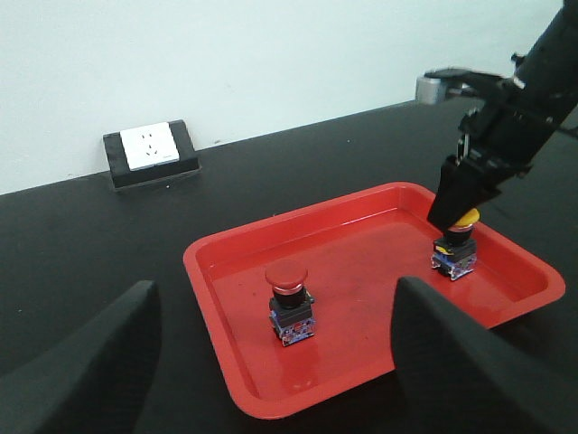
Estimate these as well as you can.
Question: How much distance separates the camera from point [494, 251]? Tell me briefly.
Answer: Point [494, 251] sits 485 millimetres from the camera.

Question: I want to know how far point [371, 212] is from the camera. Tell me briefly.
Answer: Point [371, 212] sits 608 millimetres from the camera.

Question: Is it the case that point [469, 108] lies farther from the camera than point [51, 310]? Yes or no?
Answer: yes

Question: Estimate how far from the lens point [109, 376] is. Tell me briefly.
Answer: Point [109, 376] lies at roughly 86 millimetres from the camera.

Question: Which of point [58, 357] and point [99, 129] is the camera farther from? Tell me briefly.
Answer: As for point [58, 357] and point [99, 129], the farther away is point [99, 129].

